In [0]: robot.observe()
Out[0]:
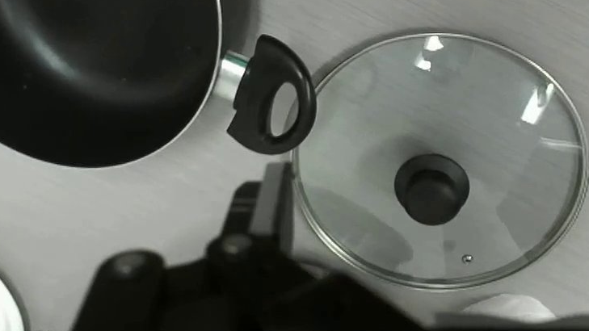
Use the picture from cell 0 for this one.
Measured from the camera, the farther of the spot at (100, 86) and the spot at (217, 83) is the spot at (100, 86).
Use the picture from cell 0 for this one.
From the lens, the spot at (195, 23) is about 19 inches away.
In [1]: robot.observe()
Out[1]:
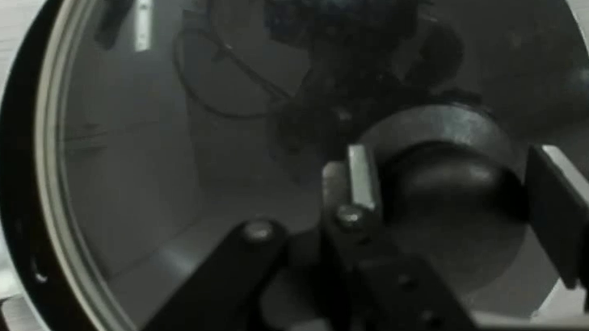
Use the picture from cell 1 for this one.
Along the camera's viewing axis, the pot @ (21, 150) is 9 inches out.
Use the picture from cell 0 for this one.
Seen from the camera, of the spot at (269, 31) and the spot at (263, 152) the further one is the spot at (269, 31).
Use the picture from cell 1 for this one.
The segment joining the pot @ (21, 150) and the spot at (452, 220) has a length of 6 inches.
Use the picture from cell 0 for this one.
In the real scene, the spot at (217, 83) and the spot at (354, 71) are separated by 5 inches, point to point.
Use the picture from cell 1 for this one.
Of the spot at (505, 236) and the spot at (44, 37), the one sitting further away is the spot at (44, 37).
